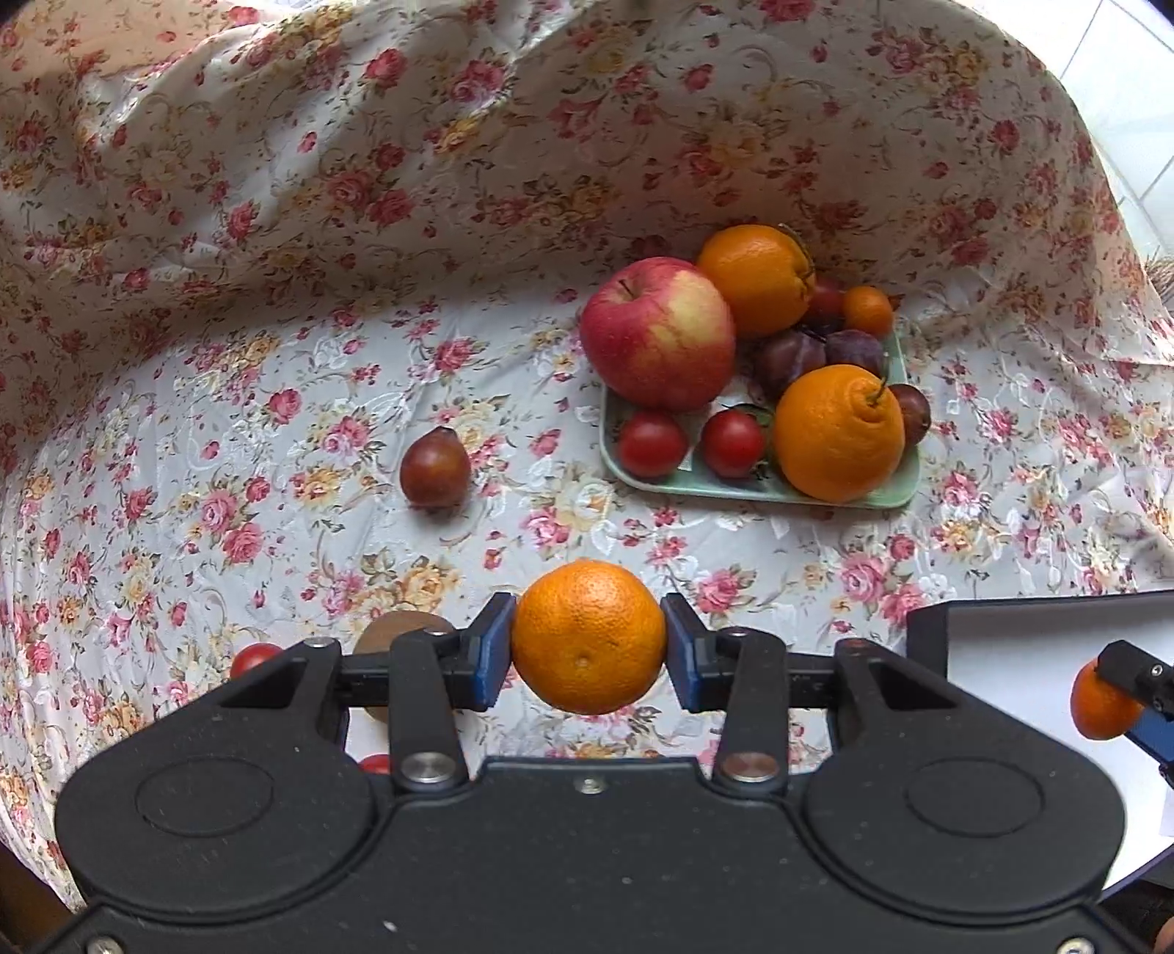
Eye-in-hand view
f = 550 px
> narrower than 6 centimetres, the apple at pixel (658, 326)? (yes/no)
no
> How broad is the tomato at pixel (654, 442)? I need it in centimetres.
3.5 centimetres
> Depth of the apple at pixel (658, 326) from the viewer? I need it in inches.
9.3 inches
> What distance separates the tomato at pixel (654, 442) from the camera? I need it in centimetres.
26.5 centimetres
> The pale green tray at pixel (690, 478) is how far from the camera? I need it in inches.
11.2 inches
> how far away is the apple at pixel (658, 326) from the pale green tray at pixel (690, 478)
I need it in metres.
0.087 metres
